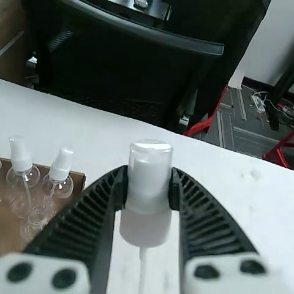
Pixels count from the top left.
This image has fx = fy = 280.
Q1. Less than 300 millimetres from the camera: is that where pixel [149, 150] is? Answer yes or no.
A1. yes

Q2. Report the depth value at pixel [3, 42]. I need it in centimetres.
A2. Looks like 120.1 centimetres.

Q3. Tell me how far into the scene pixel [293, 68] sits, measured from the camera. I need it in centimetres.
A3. About 197.0 centimetres from the camera.

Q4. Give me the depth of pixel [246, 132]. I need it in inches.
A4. About 73.0 inches from the camera.

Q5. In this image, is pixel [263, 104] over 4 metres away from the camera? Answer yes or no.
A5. no

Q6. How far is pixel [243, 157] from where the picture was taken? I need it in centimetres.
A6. It's roughly 64.2 centimetres from the lens.

